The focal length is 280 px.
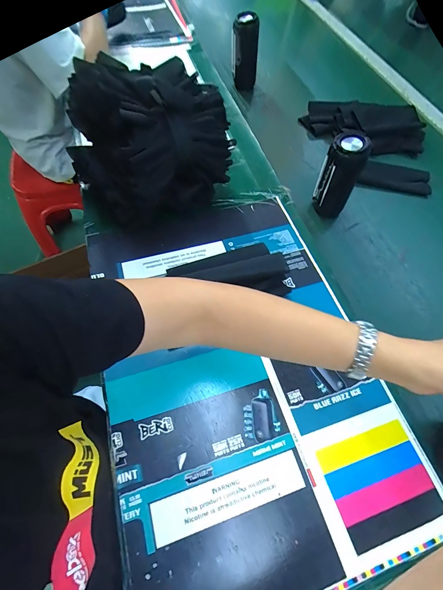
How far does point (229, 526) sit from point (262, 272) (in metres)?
0.319

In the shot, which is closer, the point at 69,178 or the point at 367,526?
the point at 367,526

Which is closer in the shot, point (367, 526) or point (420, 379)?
point (420, 379)

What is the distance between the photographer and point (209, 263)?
44.3 cm

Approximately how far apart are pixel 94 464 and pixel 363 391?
1.132 ft

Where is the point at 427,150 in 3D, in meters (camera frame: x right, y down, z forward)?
(0.465, -0.327, 0.643)

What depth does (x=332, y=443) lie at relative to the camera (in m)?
0.368

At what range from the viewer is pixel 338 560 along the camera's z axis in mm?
312

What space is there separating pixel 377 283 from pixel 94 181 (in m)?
0.514

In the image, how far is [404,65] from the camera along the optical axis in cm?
102.5

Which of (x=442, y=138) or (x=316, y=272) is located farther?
(x=442, y=138)

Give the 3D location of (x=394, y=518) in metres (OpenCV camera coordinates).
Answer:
(0.201, 0.260, 0.331)

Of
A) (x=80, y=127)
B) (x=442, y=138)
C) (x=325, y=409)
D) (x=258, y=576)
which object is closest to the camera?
(x=258, y=576)

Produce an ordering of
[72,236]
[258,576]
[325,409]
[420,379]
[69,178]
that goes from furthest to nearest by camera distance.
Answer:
[72,236] → [69,178] → [325,409] → [258,576] → [420,379]

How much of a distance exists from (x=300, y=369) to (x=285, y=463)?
121mm

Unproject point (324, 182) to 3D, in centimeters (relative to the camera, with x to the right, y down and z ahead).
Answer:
(18.2, -19.9, 50.4)

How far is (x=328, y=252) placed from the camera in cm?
51.4

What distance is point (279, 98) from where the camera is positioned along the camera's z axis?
0.785 m

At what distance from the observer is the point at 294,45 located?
118.8 cm

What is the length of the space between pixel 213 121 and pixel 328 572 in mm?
588

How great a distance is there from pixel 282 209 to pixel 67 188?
74.4cm

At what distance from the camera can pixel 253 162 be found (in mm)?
607

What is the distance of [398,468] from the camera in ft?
1.170
